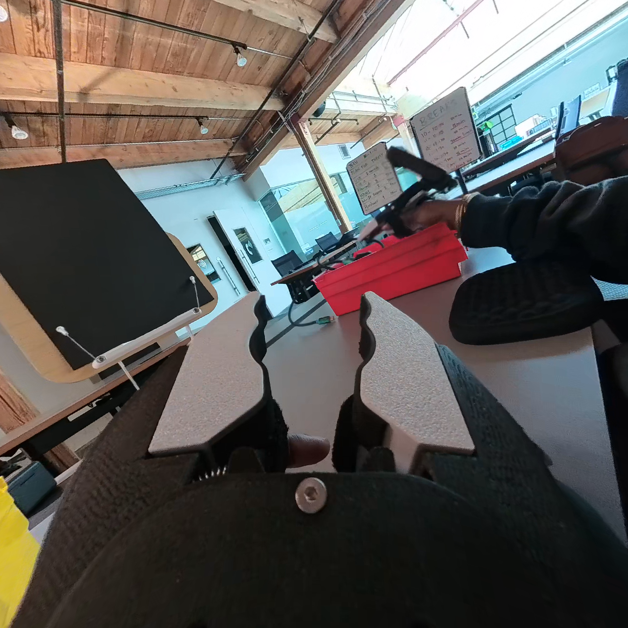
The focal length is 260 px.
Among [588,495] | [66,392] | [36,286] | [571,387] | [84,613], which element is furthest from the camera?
[66,392]

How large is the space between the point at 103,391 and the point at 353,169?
6.167 feet

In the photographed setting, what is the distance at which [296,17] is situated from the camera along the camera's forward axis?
299.3 cm

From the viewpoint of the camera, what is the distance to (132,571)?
4.1 cm

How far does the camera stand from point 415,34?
4.236 m

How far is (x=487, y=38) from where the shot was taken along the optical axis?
176.04 inches

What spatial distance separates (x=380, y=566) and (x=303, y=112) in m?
5.551

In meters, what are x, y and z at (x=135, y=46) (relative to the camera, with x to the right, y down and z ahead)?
(-1.799, -2.705, 2.662)

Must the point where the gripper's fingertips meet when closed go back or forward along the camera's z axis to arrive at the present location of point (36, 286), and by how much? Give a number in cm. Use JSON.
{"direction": "forward", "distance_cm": 33.5}

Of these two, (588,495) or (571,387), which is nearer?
(588,495)

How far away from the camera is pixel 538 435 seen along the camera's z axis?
15.8cm

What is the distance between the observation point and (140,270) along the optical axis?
1.892ft

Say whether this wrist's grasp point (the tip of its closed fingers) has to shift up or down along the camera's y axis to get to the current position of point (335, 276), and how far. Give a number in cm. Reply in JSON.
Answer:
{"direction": "up", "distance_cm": 6.9}

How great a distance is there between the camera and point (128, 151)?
385.0 centimetres

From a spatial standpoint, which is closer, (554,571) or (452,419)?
(554,571)

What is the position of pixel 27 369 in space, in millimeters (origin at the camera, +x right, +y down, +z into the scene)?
(-4626, 902, 4261)

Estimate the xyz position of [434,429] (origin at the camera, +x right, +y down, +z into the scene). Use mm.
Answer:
(30, 28, 65)

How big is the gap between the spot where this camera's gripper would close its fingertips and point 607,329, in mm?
260

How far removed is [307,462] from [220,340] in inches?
2.09

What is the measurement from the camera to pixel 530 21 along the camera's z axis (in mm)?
4158

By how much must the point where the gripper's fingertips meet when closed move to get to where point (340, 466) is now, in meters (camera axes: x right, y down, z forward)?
(0.020, 0.124, 0.053)

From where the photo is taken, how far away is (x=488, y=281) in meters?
0.341

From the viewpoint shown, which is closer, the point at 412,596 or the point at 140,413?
the point at 412,596

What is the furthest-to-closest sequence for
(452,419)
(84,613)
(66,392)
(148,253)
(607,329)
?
(66,392) → (148,253) → (607,329) → (452,419) → (84,613)

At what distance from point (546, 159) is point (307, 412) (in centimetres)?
175.2

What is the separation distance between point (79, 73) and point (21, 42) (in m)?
0.389

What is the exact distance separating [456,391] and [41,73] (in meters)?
3.972
